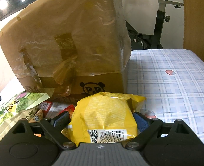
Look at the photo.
- Which is at less depth: pixel (193, 123) or pixel (95, 2)?
= pixel (95, 2)
- the depth at the yellow bag @ (107, 118) (centimeters)? Leave out the unit.
= 10.2
- Pixel (26, 47) from the yellow bag @ (107, 118), distance (centimeters)? Leave out the unit.
= 18.4
- How far is pixel (79, 120) from where the picture was taken (centimeters)? Leave out the unit.
= 10.7
- Determine whether pixel (45, 47) is positioned at a distance of less than 8 centimeters from the camera.
= No.
- What's nearer the camera in this picture, pixel (26, 47) or pixel (158, 12)?
= pixel (26, 47)
- Depth estimate for pixel (34, 72), please. Measure in centimeters. Leave out the unit.
= 19.8
